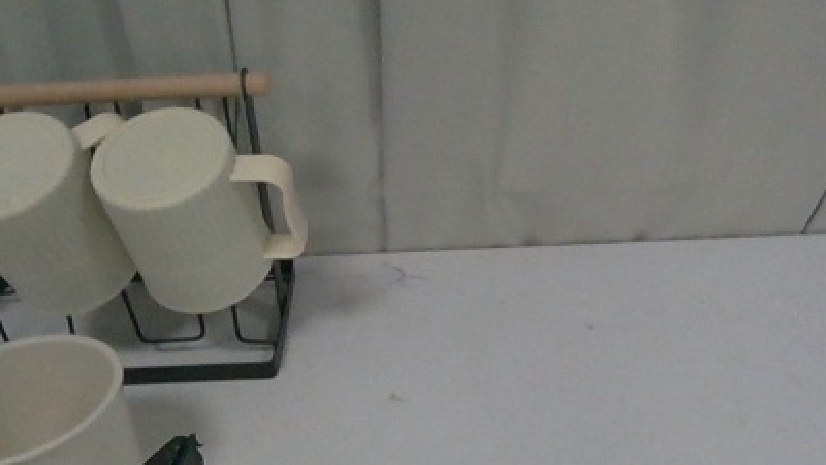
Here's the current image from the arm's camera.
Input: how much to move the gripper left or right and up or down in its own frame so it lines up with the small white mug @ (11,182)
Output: You'd move 229 mm left and 109 mm down.
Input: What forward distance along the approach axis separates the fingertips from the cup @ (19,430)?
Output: It's 244 mm.
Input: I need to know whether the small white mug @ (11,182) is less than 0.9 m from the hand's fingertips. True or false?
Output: True
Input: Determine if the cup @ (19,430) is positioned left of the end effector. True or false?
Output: True
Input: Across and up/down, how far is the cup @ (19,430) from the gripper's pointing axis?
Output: Go 224 mm left and 220 mm down.
